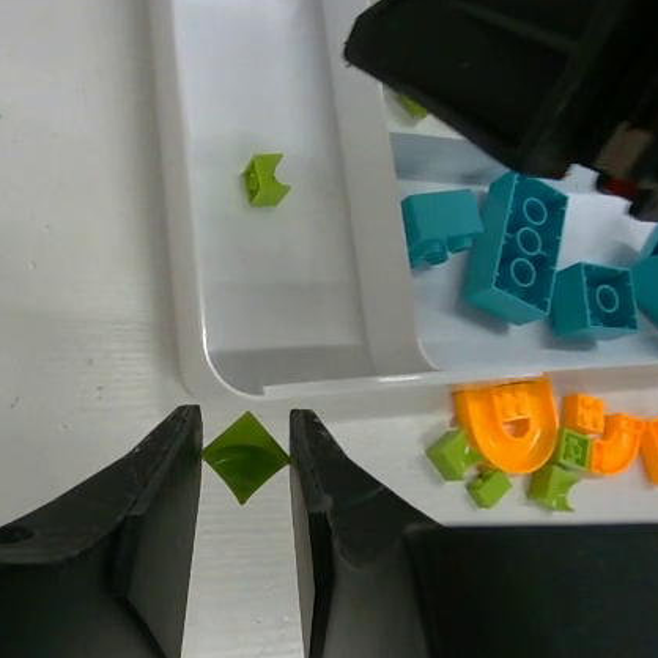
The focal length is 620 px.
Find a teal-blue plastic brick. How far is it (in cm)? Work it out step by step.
Location: (592, 295)
Edge pixels: (595, 265), (595, 339)
Apparent size = 339 - 265 = 74 px
True size ≈ 3.5 cm
Distance from the camera = focal length · true size / apparent size = 620 · 3.5 / 74 = 29.3 cm
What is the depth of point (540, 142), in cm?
12.5
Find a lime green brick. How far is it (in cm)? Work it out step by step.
Location: (246, 455)
Edge pixels: (223, 431), (265, 480)
Apparent size = √((265 - 223)² + (480 - 431)²) = 65 px
True size ≈ 1.6 cm
Distance from the camera = focal length · true size / apparent size = 620 · 1.6 / 65 = 15.3 cm
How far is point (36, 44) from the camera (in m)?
0.24
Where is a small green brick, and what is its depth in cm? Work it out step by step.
Location: (452, 455)
Edge pixels: (441, 438), (466, 471)
Apparent size = √((466 - 441)² + (471 - 438)²) = 41 px
True size ≈ 1.7 cm
Distance from the camera = focal length · true size / apparent size = 620 · 1.7 / 41 = 25.7 cm
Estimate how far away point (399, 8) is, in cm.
15.9
